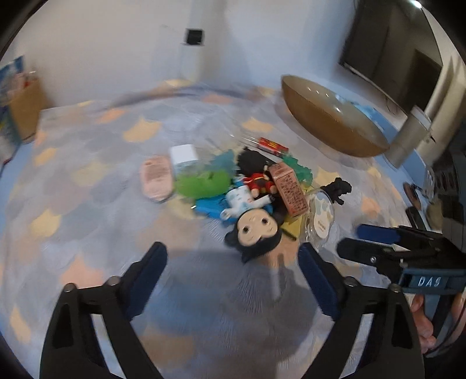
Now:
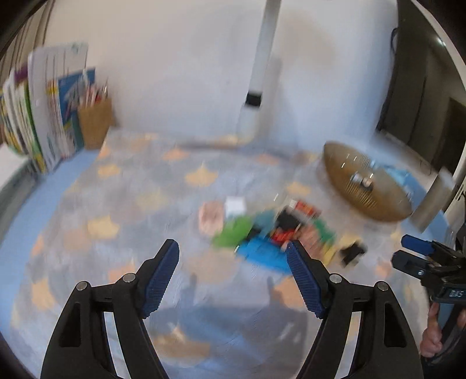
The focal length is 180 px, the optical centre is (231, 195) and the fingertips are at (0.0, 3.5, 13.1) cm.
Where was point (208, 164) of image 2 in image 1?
[147, 115]
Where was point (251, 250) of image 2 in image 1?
[212, 205]
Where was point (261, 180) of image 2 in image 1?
[211, 122]
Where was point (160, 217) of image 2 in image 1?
[100, 188]
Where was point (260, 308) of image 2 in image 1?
[240, 277]
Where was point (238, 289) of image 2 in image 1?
[207, 257]
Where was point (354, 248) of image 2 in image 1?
[335, 188]
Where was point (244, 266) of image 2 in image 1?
[208, 227]
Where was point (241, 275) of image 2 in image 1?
[207, 239]
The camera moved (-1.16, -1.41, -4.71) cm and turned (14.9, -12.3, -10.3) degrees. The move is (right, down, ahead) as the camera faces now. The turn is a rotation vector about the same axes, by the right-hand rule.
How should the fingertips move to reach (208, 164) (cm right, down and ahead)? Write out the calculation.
Match in image 1: (147, 115)
Lens distortion: too large to triangulate
Estimated depth ~ 32.9 cm
Right of the camera = (x - centre x) * depth / focal length = (208 - 231) * 32.9 / 180 = -4.2 cm
Down from the camera = (y - centre y) * depth / focal length = (164 - 195) * 32.9 / 180 = -5.7 cm
Offset = (right, down, depth) - fingertips = (-4.2, -5.7, 32.9) - (0.0, 3.5, 13.1) = (-4.2, -9.2, 19.8) cm
If I closed now, would that point be between the fingertips? no
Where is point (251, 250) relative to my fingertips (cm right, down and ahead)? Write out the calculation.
Match in image 1: (212, 205)
Lens distortion: small
With the camera's turn undone = (212, 205) rotated by (-14.9, 12.3, 10.3) degrees = (245, 253)
Shift in x = 245 - 251 = -6 px, too small to triangulate
Estimated depth ~ 20.7 cm
Right of the camera ~ 2.4 cm
Down from the camera ~ 6.6 cm
Offset = (right, down, depth) - fingertips = (2.4, 6.6, 20.7) - (0.0, 3.5, 13.1) = (2.4, 3.1, 7.6) cm
If I closed now, would that point be between the fingertips? no
